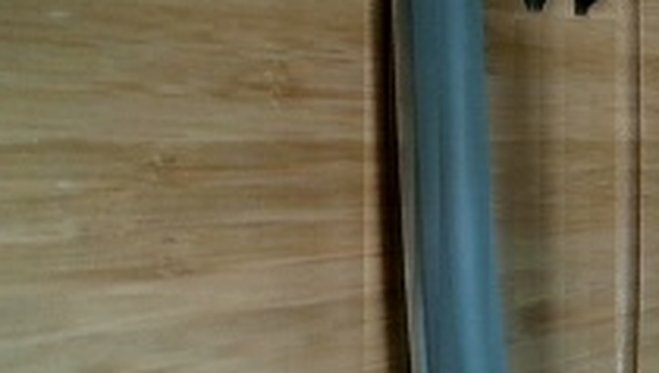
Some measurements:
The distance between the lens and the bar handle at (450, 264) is 17.4 centimetres.
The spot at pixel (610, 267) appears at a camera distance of 23.0 centimetres.
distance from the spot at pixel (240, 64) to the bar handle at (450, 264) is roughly 5.2 centimetres
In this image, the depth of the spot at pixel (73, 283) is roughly 14.7 centimetres.
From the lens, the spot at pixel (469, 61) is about 17.7 centimetres away.
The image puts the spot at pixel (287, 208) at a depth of 17.1 centimetres.
